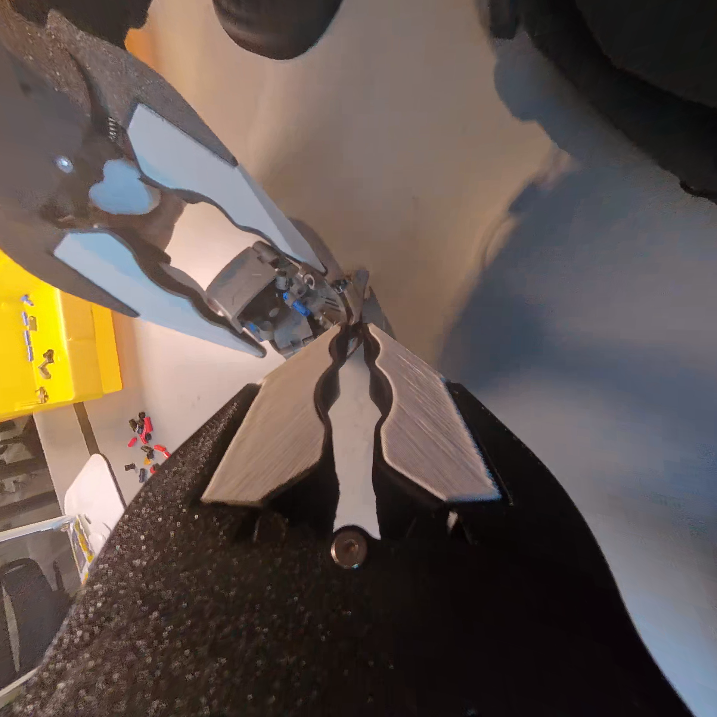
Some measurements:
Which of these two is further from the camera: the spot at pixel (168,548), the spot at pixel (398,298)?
spot at pixel (398,298)

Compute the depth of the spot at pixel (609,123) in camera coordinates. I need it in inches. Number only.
5.4

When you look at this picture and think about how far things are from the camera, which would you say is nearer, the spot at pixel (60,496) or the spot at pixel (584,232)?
spot at pixel (584,232)

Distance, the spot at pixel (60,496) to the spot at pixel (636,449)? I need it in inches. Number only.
27.1

